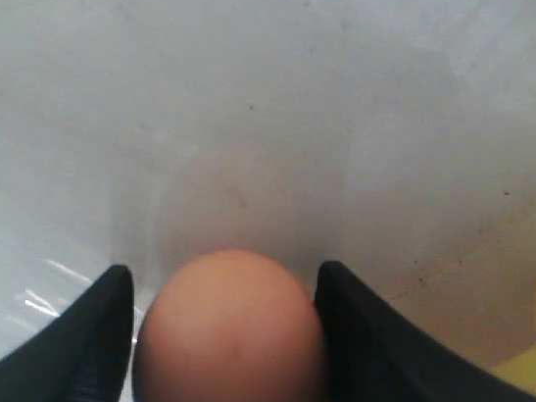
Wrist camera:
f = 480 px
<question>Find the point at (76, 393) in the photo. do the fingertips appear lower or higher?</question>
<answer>Higher.</answer>
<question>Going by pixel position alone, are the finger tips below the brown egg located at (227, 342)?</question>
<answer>No.</answer>
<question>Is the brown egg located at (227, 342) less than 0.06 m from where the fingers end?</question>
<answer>Yes.</answer>
